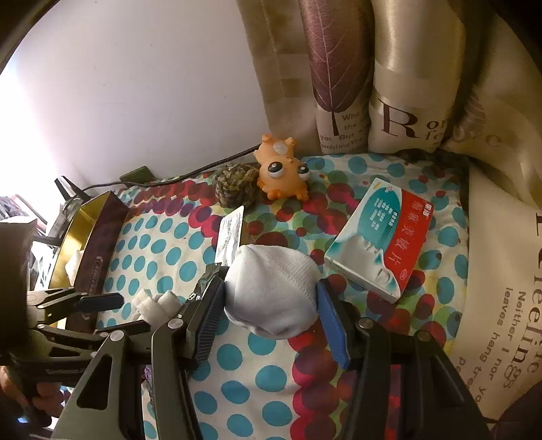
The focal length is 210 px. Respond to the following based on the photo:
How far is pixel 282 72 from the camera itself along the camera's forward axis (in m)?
0.17

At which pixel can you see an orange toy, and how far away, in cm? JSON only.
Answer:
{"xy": [283, 176], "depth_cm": 19.9}

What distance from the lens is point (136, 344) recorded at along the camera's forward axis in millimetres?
62

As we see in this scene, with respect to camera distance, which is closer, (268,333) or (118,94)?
(268,333)

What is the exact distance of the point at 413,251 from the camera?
0.457ft

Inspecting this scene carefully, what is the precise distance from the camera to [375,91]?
5.42 inches

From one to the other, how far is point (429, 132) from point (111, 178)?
56.8 centimetres

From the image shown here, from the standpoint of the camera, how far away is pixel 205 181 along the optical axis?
287mm

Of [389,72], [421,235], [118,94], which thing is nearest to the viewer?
[389,72]

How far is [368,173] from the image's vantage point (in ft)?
0.73

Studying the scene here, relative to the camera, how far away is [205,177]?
29.2 cm

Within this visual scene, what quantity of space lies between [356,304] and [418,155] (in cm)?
20.8

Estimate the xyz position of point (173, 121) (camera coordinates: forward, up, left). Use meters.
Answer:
(0.250, 0.159, 0.141)

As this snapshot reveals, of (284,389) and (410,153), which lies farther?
(410,153)

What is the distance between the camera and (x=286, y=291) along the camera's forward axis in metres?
0.10

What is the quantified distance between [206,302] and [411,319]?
15.0 cm

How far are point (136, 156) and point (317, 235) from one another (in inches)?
13.72

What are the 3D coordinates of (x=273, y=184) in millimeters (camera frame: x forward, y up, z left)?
(203, 45, -3)
